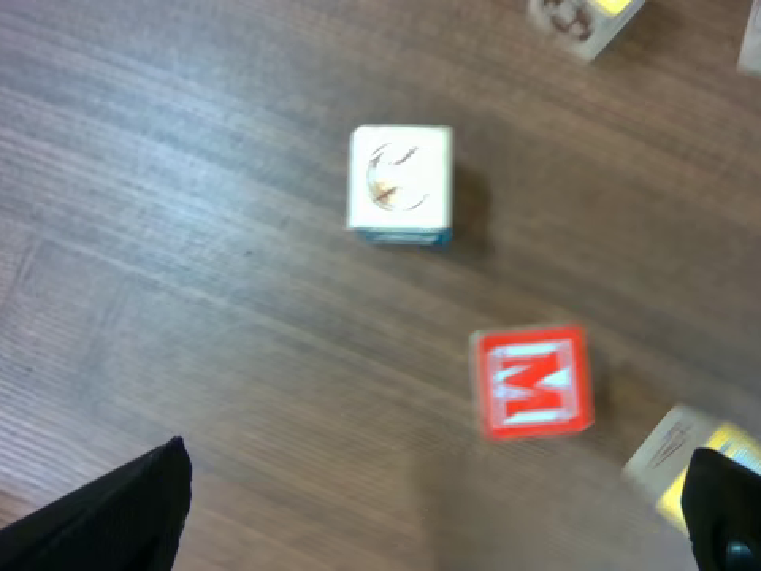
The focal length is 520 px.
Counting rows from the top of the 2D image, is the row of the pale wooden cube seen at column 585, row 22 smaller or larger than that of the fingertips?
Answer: smaller
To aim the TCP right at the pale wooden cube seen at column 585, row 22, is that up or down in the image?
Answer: up
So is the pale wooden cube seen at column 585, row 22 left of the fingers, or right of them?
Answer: right
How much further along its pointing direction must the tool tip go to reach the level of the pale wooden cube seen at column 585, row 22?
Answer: 0.114 m
